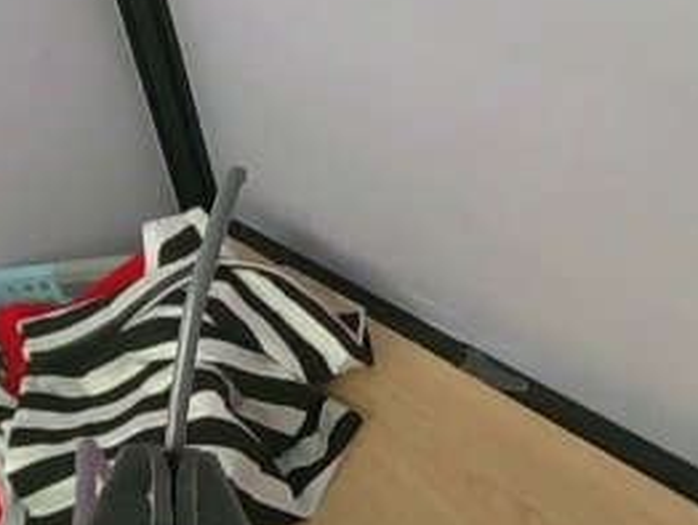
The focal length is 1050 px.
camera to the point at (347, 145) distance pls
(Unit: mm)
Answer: Approx. 794 mm
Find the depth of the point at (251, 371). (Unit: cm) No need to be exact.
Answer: Approx. 72 cm
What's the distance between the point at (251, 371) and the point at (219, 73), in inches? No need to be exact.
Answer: Approx. 11 in
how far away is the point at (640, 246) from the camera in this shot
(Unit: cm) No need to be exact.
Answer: Approx. 65 cm
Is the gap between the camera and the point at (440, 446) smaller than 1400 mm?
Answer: Yep
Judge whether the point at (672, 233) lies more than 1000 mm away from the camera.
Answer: Nope
